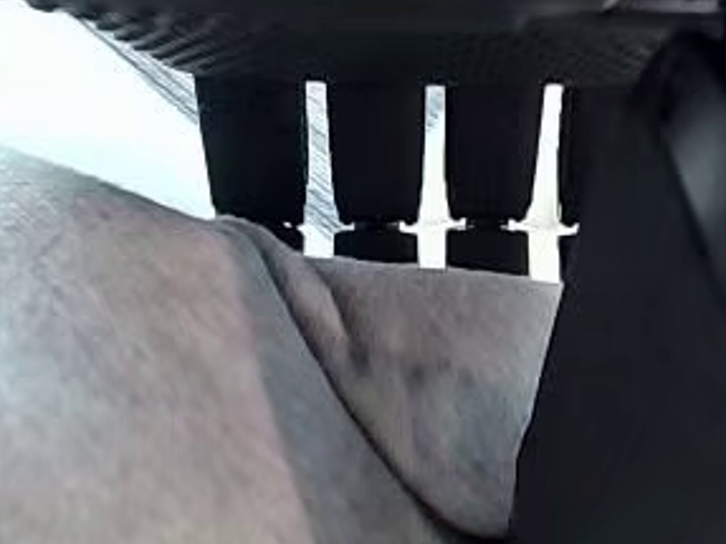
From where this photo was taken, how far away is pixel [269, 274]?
79 millimeters.
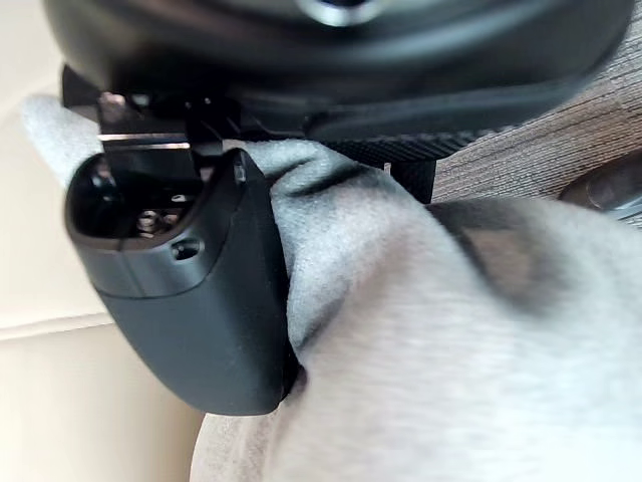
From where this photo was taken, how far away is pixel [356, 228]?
67 millimeters.
